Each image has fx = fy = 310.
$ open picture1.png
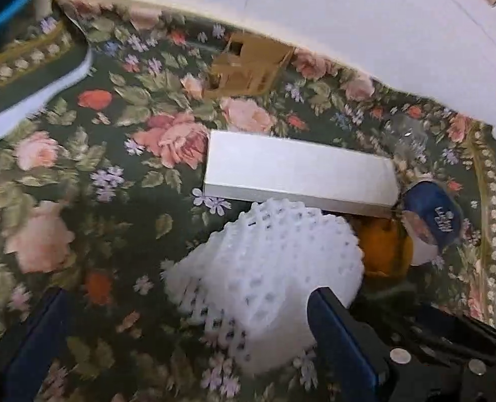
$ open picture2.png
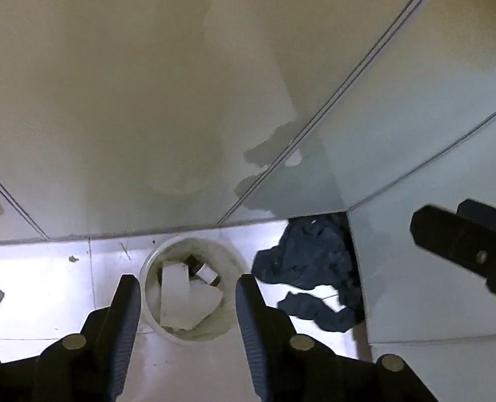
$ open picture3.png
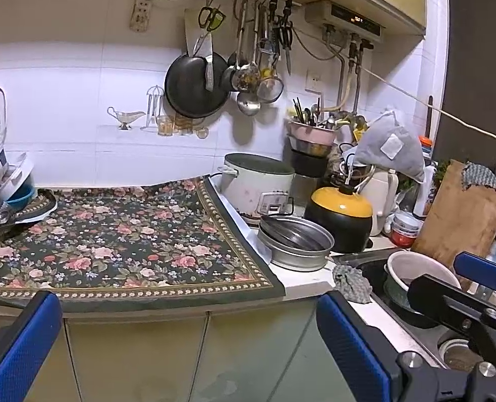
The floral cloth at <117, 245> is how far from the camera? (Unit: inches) Around 28.7 inches
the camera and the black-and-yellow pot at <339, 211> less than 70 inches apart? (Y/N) Y
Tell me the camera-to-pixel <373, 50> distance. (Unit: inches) Around 48.0 inches
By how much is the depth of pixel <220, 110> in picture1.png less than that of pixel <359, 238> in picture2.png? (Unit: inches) 17.3 inches
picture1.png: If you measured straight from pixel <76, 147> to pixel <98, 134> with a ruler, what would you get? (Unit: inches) Around 0.8 inches
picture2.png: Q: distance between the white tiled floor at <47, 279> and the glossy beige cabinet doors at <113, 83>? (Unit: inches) Around 19.6 inches
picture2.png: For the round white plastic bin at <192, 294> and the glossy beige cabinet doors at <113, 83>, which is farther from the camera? The round white plastic bin
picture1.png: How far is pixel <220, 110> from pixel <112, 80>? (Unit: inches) Around 3.8 inches
